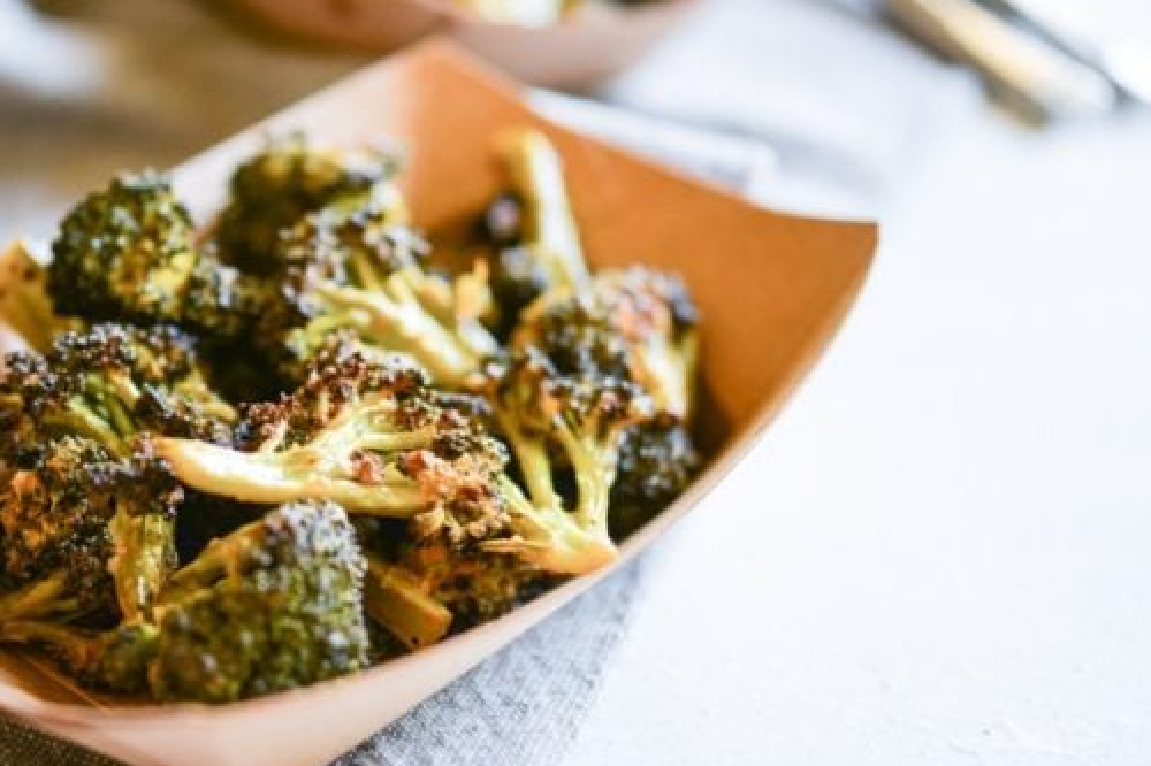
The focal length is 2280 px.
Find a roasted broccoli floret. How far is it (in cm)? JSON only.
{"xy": [348, 442], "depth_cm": 32.1}
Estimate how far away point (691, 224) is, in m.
0.39
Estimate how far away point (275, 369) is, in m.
0.35
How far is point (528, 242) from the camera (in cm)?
39.5
